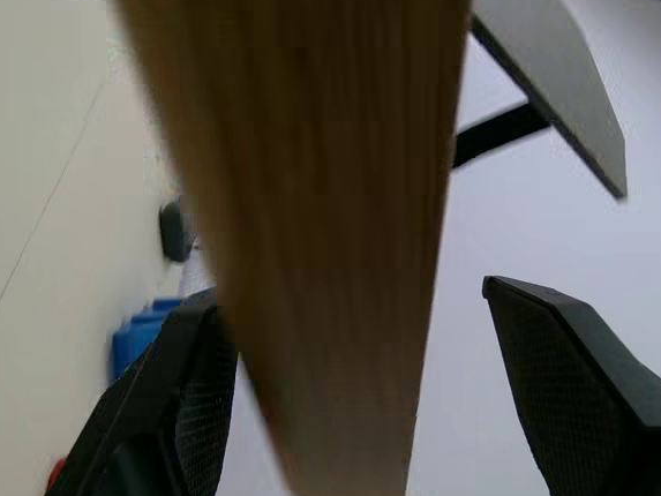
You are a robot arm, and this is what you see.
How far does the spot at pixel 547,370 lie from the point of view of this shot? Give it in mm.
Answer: Around 76 mm.
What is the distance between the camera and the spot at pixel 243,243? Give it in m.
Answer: Maybe 0.062 m.
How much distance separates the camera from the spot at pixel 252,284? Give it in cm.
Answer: I'd estimate 6.6 cm.
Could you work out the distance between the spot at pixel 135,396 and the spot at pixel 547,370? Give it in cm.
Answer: approx 6.5 cm
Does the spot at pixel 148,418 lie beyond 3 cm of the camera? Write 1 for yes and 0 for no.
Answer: 1
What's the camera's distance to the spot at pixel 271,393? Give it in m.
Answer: It's roughly 0.083 m from the lens.
